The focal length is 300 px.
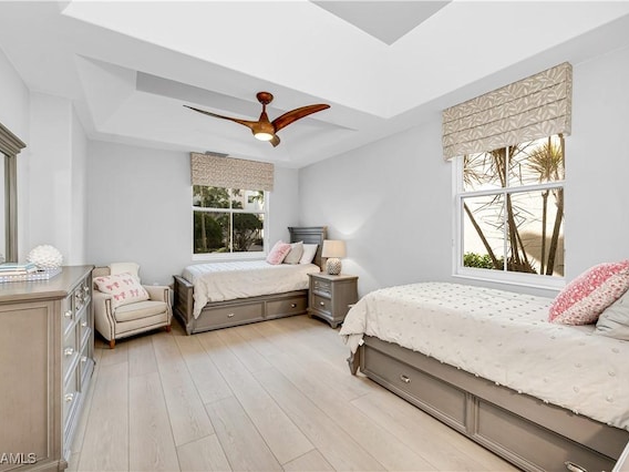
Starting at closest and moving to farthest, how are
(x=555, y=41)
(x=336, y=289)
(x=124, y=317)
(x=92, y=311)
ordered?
(x=555, y=41) → (x=92, y=311) → (x=124, y=317) → (x=336, y=289)

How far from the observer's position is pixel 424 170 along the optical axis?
3.45 meters

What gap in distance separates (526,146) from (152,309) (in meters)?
4.27

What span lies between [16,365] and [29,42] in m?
2.05

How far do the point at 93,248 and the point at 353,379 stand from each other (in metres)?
3.81

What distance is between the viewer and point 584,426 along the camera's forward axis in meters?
1.39

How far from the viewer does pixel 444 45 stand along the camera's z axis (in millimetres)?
2624

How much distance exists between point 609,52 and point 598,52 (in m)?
0.07

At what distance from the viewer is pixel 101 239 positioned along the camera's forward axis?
418 centimetres

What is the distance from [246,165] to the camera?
16.9 ft

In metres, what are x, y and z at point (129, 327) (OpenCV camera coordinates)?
(-2.08, 1.03, 3.43)

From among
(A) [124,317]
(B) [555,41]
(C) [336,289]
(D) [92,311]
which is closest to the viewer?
(B) [555,41]

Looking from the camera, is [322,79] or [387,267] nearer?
[322,79]

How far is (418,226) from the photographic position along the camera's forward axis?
11.6ft

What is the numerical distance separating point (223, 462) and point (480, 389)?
60.0 inches

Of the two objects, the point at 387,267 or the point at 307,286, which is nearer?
the point at 387,267

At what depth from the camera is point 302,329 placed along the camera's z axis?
3969 millimetres

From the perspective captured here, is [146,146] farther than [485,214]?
Yes

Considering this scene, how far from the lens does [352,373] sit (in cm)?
272

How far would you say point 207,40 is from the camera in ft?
7.38

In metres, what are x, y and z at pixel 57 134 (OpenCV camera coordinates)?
(-2.34, -0.92, 2.77)

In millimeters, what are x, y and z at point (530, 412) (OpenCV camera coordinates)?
(1112, 906, 1563)

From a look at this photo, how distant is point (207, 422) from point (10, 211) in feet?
6.91
